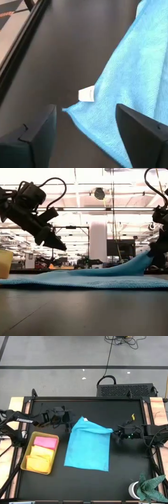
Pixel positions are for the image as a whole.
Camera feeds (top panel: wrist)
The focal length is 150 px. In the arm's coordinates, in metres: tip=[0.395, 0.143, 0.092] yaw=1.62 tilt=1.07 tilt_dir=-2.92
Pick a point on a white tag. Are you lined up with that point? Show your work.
White tag: at (86, 94)
Going straight down, the gripper lands at: (106, 149)
Gap right in the image ≈ -0.017 m
Gap up in the image ≈ 0.078 m
Image right, in the arm's axes = (cos(yaw), sin(yaw)) = (cos(1.62), sin(1.62)) = (-0.049, 0.999)
Image up, in the arm's axes = (-sin(yaw), cos(yaw)) = (-0.999, -0.049)
Move = gap right · image right + gap up · image up = -0.017 · (-0.049, 0.999) + 0.078 · (-0.999, -0.049) = (-0.077, -0.021) m
Target = tip + move = (0.395, 0.143) + (-0.077, -0.021) = (0.318, 0.122) m
Distance to move = √((-0.077)² + (-0.021)²) = 0.080 m
Lined up (within 0.02 m)? 0.080 ≥ 0.02, so no
